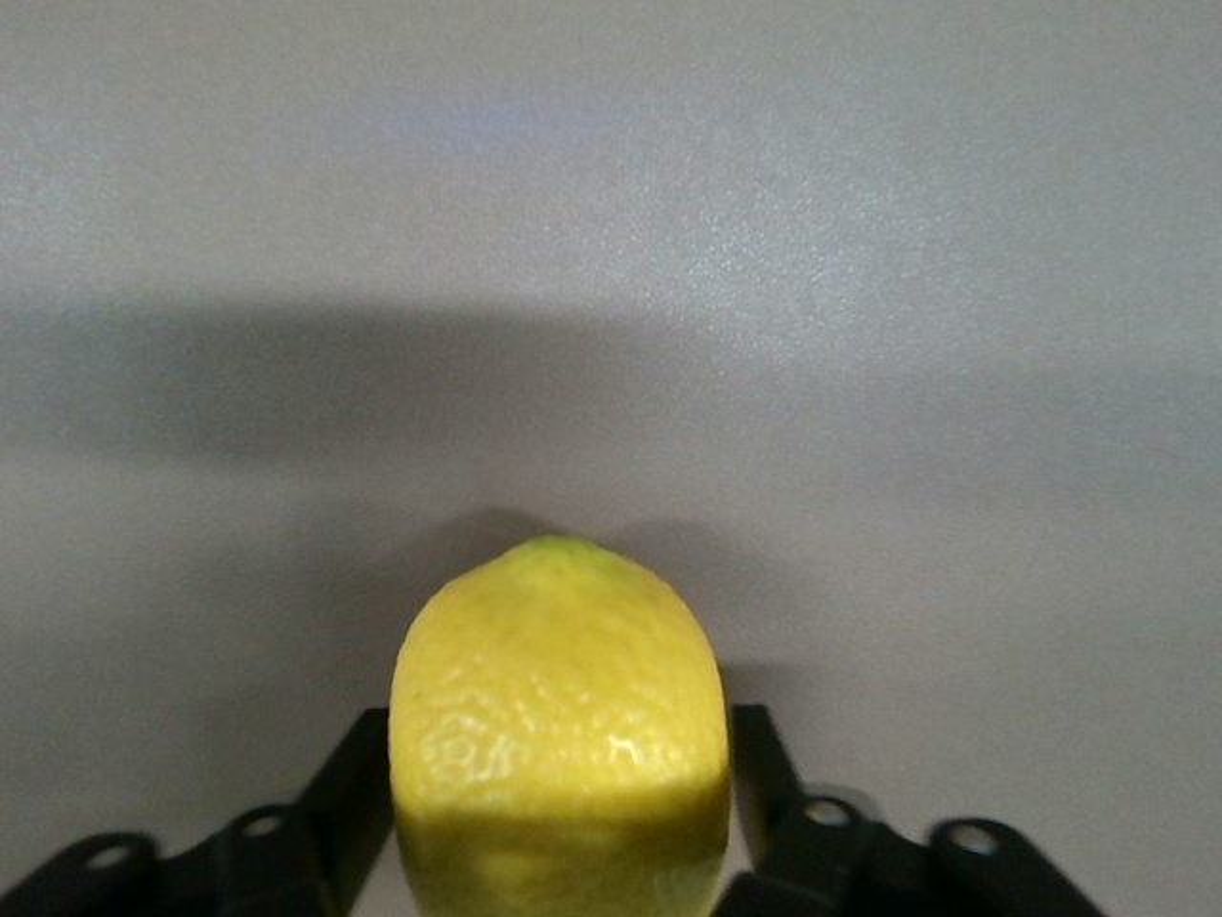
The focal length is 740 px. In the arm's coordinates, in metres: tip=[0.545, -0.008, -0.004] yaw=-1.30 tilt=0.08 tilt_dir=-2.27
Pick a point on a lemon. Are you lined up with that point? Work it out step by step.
Lemon: pixel (562, 753)
Where the gripper would land: (567, 730)
Gap right in the image ≈ 0.001 m
Gap up in the image ≈ 0.025 m, after correcting for the viewing angle (in raw pixels, the point is below the landing spot)
Image right, in the arm's axes = (cos(yaw), sin(yaw)) = (cos(-1.30), sin(-1.30)) = (0.267, -0.964)
Image up, in the arm's axes = (-sin(yaw), cos(yaw)) = (0.964, 0.267)
Move = gap right * image right + gap up * image up = 0.001 * (0.267, -0.964) + 0.025 * (0.964, 0.267) = (0.024, 0.006) m
Target = tip + move = (0.545, -0.008) + (0.024, 0.006) = (0.569, -0.002) m
Length of the move = sqrt(0.024^2 + 0.006^2) = 0.025 m
Lined up (within 0.02 m)? 0.025 >= 0.02, so no
